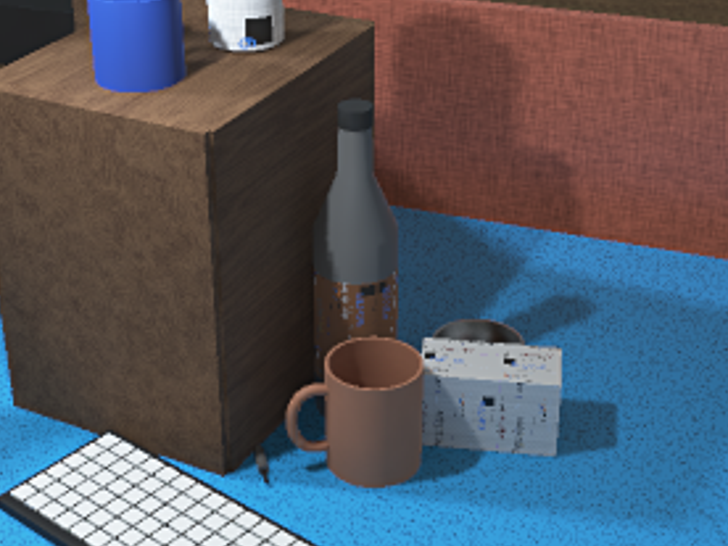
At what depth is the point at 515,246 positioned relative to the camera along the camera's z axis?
1.586m

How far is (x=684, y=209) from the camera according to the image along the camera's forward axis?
64.53 inches

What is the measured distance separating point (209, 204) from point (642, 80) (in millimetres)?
684

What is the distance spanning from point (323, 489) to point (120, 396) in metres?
0.200

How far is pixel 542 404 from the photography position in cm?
121.4

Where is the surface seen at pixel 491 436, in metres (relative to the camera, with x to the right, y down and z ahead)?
(0.113, 0.145, 1.237)

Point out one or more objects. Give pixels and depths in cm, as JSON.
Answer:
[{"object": "bottle", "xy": [354, 246], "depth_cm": 118.7}, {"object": "box", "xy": [491, 396], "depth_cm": 121.7}]

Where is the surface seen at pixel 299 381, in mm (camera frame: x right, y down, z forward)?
(-61, 101, 1297)

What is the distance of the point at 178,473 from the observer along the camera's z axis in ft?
3.892

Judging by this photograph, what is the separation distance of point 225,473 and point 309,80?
13.75 inches

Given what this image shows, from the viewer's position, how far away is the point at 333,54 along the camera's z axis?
1210 millimetres

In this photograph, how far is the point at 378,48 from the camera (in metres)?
1.679

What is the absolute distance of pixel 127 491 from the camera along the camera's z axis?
1163 millimetres

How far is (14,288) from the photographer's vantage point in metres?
1.230
